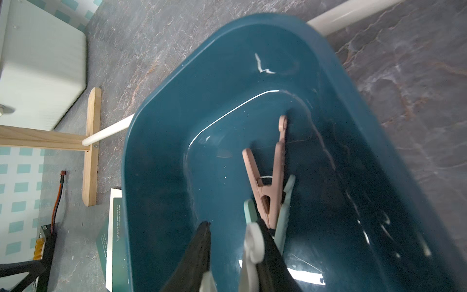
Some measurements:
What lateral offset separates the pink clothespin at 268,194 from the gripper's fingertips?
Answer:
Right by 2.4cm.
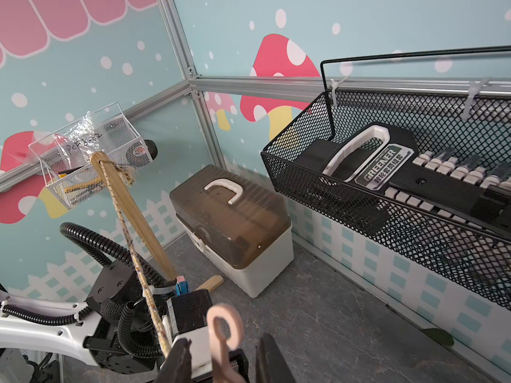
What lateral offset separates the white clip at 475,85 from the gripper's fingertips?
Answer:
Right by 26.0cm.
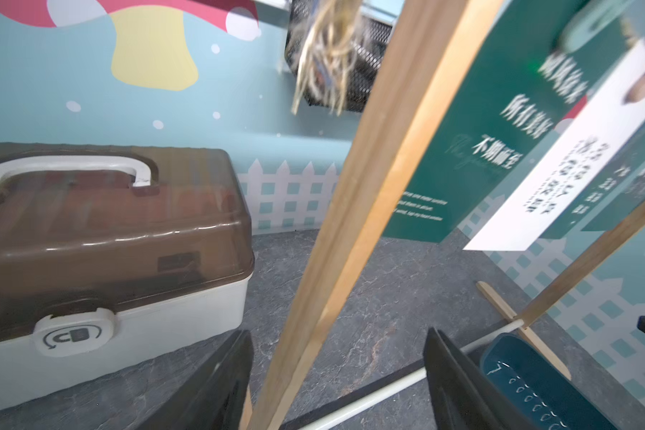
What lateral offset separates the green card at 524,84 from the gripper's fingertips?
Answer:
Right by 8.8cm.
